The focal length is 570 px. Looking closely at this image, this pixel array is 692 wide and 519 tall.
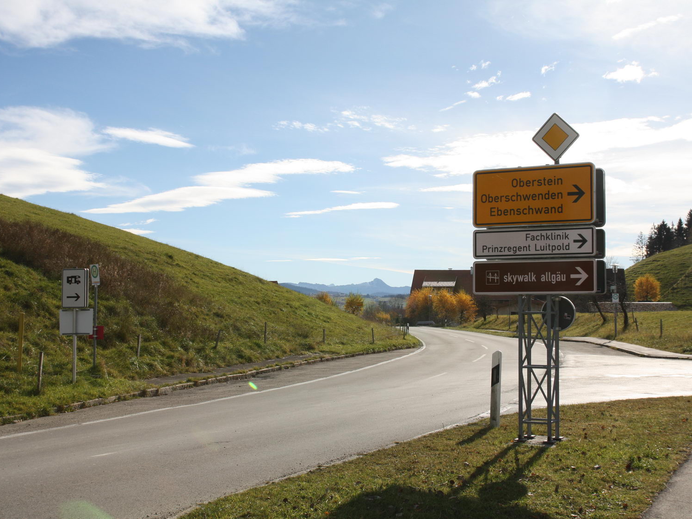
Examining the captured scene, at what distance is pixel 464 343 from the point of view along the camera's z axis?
4003 centimetres

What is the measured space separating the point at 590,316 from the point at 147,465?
59.8 m

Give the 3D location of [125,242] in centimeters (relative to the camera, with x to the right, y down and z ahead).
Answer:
(-1334, -105, 3474)

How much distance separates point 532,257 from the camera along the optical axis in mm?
7696

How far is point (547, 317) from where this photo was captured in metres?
7.56

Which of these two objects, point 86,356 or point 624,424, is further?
point 86,356

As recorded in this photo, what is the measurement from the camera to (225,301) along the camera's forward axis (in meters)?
29.3

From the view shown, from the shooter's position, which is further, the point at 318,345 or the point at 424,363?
the point at 318,345

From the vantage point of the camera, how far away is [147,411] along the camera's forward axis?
461 inches

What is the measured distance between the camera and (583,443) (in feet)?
24.4

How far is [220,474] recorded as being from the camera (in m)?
6.74

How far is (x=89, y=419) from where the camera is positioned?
35.9 ft

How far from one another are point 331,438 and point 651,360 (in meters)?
22.5

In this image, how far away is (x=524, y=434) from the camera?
27.5 feet

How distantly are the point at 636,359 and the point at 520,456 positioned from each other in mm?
22536

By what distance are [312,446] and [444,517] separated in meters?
3.74

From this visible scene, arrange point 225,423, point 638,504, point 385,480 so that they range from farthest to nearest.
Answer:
point 225,423 > point 385,480 > point 638,504

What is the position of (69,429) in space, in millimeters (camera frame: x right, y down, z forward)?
(-4760, 2932, 9867)

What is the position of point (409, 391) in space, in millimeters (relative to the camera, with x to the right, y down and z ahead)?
(1599, 3347, 14567)

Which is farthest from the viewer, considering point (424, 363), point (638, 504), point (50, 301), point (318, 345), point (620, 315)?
point (620, 315)

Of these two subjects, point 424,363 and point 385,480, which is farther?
point 424,363

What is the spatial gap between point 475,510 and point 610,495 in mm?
1357

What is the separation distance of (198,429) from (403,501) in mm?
5463
